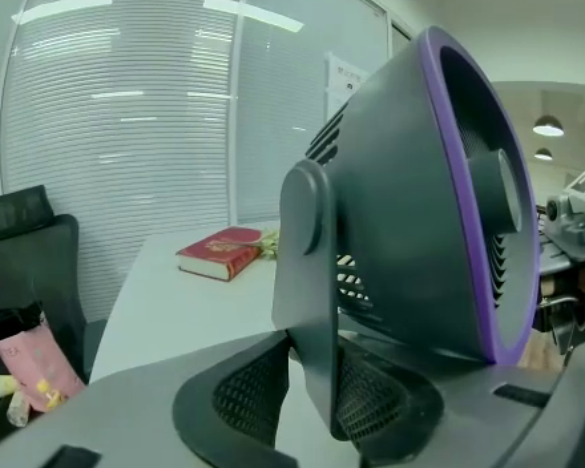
| the fan at column 423, row 201 depth from viewpoint | 4.7 cm |
| the spot at pixel column 279, row 72 to the fan at column 423, row 201 dist | 117.4 cm |
| the spot at pixel column 138, row 293 camera depth | 39.6 cm |
